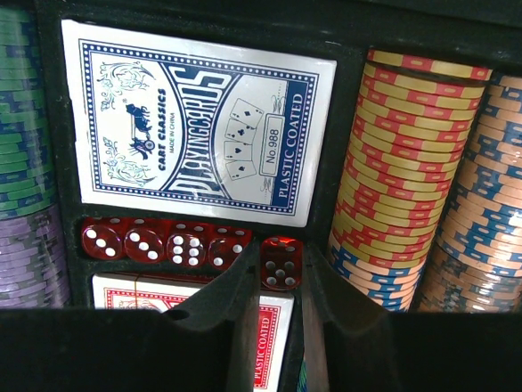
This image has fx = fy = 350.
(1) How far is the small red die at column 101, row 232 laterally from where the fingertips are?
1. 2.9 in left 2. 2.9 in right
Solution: 1
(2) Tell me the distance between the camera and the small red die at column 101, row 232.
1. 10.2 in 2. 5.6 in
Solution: 2
